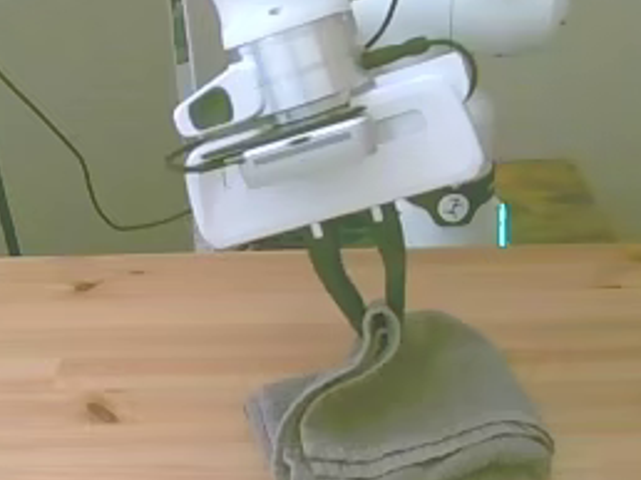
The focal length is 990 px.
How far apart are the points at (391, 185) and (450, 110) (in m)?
0.06
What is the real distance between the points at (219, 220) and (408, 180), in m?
0.13
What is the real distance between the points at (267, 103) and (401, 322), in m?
0.18
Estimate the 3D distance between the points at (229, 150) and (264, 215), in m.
0.05
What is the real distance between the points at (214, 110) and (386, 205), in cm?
12.9
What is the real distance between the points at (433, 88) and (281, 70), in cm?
9.6
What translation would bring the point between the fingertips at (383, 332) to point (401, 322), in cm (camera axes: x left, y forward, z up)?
-1.1, -1.6, 0.7
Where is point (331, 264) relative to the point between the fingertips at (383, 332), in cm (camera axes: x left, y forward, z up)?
3.8, -2.3, 4.6
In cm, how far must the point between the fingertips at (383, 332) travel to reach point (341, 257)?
6.5
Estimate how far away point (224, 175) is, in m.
0.67
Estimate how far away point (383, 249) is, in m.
0.67
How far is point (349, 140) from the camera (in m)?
0.64
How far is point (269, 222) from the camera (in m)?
0.67
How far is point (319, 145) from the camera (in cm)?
64.7
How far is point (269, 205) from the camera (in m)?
0.66
